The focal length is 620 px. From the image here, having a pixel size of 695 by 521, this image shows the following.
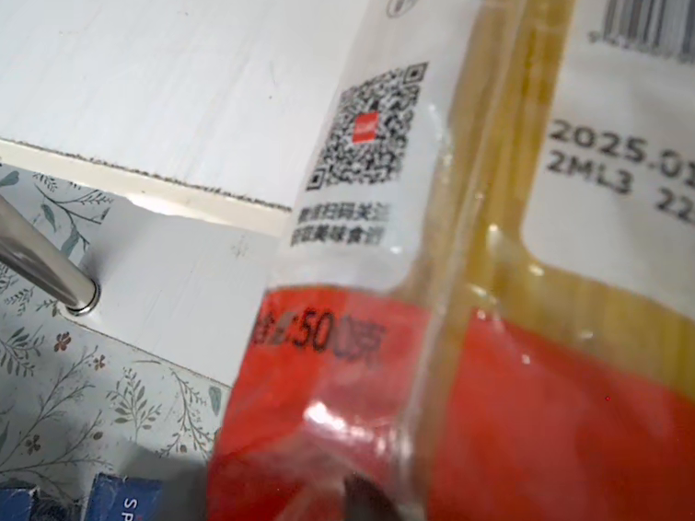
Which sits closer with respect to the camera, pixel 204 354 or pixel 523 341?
pixel 523 341

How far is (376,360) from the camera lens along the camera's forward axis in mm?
90

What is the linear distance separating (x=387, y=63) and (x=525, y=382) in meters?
0.061

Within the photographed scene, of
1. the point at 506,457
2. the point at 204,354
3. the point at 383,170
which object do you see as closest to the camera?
the point at 506,457

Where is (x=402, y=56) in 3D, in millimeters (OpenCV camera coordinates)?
(10, -36, 114)

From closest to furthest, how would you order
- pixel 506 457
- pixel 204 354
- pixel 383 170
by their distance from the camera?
pixel 506 457 < pixel 383 170 < pixel 204 354

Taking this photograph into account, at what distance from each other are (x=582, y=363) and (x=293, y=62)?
0.104 m

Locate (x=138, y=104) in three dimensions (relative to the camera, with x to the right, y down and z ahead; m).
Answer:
(-0.058, -0.040, 0.160)

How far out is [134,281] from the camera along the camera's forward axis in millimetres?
472

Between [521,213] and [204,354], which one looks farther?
[204,354]

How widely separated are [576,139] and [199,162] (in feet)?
0.289

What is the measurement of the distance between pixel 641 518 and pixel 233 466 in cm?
5.2

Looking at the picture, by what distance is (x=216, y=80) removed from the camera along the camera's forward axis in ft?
0.518

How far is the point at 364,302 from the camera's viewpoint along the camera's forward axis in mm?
95

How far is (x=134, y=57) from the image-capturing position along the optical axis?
168mm

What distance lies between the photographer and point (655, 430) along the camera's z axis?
8.0 centimetres

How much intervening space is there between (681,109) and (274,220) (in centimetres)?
8.2

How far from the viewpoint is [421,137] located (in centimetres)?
10.4

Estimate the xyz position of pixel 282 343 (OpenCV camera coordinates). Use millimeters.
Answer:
(-11, 12, 100)

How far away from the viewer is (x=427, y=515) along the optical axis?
0.271 ft

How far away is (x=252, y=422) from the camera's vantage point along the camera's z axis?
0.312 ft

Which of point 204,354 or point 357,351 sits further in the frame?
point 204,354

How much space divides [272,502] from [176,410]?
42.5 centimetres
